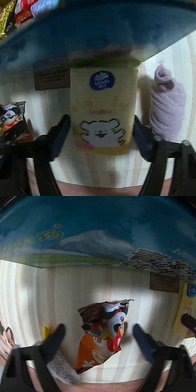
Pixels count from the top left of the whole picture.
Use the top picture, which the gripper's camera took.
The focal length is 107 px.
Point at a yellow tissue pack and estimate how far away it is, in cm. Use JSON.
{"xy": [103, 109], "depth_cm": 9.8}
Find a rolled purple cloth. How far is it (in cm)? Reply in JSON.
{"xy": [167, 108], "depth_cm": 9.7}
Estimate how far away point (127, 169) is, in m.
0.146
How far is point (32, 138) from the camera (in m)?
0.156
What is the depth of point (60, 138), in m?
0.085
